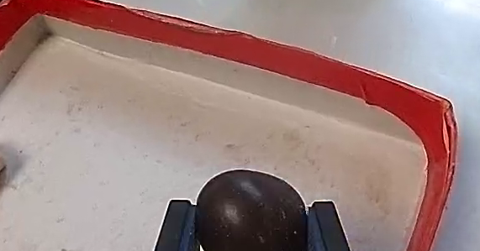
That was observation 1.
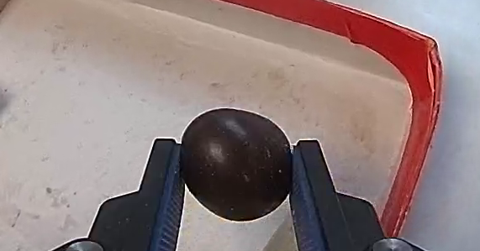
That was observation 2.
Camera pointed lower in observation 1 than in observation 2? no
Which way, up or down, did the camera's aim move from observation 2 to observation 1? up
